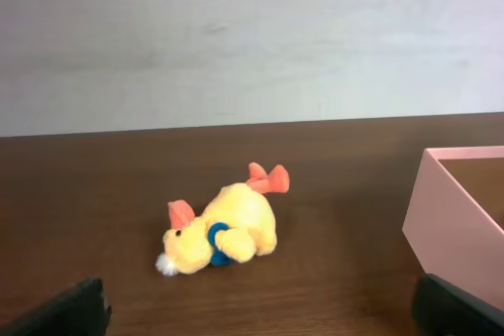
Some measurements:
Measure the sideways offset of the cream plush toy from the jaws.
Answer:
0.043 meters left
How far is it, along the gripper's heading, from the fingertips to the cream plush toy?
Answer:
0.172 meters
